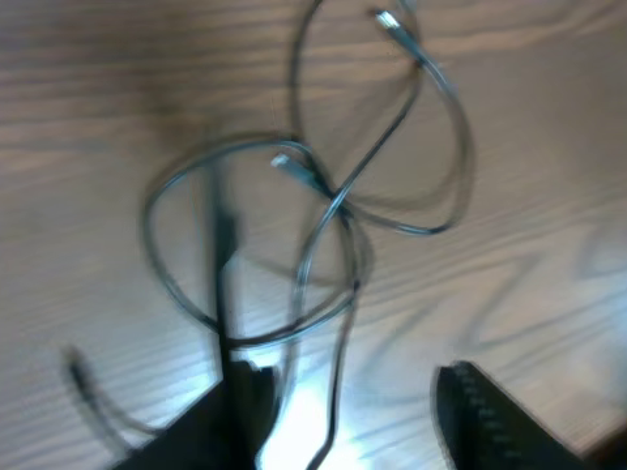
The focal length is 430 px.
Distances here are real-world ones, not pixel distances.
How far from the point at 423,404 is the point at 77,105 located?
12.79 inches

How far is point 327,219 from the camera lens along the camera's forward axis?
31.8 centimetres

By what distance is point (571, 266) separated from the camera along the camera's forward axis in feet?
1.21

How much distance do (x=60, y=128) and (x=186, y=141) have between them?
0.07m

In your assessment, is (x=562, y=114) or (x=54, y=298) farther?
(x=562, y=114)

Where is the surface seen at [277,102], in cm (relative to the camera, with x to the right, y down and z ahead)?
(-2.5, -9.6, 31.2)

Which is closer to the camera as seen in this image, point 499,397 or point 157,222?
point 499,397

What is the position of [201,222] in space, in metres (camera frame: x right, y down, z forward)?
(-0.075, -0.008, 0.298)

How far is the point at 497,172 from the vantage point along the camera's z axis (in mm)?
353

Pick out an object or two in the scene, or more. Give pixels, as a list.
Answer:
- black cable (335, 201)

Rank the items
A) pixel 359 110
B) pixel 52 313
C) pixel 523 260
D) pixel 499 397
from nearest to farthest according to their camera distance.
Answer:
pixel 499 397
pixel 52 313
pixel 359 110
pixel 523 260

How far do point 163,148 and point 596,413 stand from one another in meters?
0.43

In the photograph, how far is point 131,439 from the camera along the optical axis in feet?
0.93

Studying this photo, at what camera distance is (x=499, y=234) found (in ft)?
1.15

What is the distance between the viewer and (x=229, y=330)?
300 millimetres

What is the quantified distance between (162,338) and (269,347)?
7.1cm

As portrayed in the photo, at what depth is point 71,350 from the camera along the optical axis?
10.96 inches

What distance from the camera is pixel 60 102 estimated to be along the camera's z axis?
0.28m
